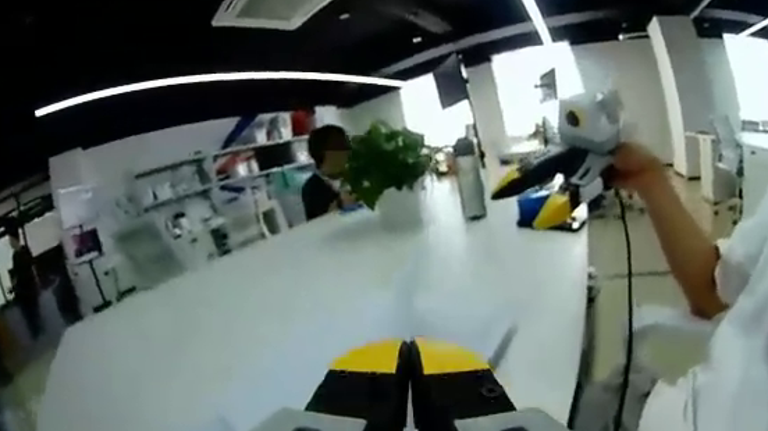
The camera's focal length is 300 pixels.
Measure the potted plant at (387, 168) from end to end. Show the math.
True size ~ 27.9 cm
Edge pixels: (380, 217), (393, 128)
Size in the image = sqrt((393 - 380)**2 + (217 - 128)**2) = 90 px
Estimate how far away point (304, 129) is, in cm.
597.9
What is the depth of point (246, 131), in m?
4.984
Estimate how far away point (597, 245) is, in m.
2.148
